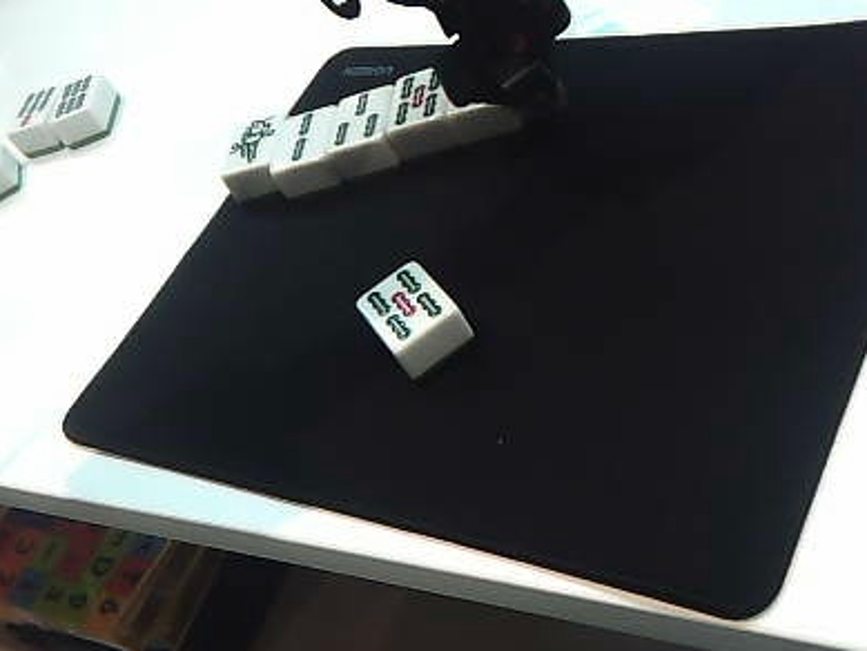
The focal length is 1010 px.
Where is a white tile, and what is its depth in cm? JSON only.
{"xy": [411, 311], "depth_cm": 41.6}
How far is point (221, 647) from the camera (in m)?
1.365
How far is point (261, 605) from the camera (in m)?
1.429
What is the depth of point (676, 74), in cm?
47.3
